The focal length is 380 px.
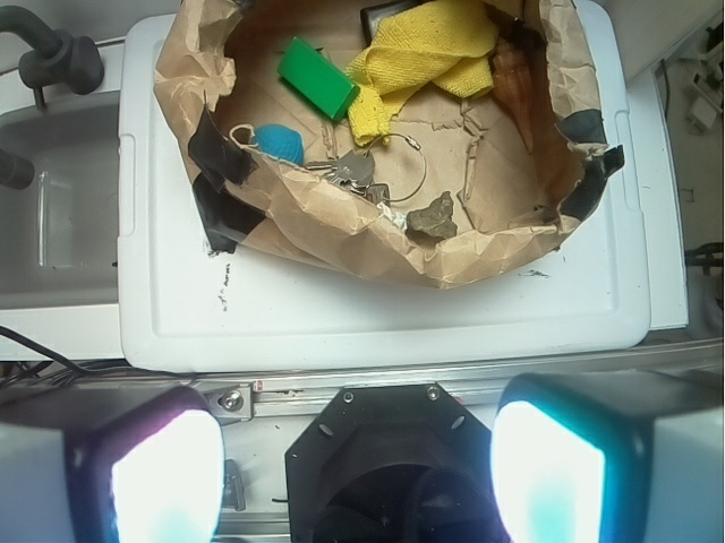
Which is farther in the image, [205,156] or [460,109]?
[460,109]

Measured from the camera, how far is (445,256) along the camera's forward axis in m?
0.188

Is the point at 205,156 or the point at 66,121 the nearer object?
the point at 205,156

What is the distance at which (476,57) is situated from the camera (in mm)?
256

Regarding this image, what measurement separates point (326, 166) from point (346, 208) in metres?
0.112

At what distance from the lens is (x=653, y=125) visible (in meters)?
0.289

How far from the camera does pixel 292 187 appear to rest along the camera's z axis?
18.2cm

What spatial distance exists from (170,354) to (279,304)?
0.093m

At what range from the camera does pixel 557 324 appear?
0.280 metres

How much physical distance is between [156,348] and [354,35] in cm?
28.7

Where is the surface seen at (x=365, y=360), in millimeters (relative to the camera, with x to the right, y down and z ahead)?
(16, 63, 281)

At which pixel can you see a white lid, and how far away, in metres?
[375, 312], 0.282 metres

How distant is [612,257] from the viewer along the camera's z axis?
0.926 feet

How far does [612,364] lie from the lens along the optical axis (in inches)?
11.04

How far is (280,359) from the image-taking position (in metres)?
0.282

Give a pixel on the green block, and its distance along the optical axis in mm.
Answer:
(317, 76), 269 mm

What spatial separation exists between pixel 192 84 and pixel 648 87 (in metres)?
0.360

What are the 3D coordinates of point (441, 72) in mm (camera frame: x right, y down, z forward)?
(69, -146, 260)
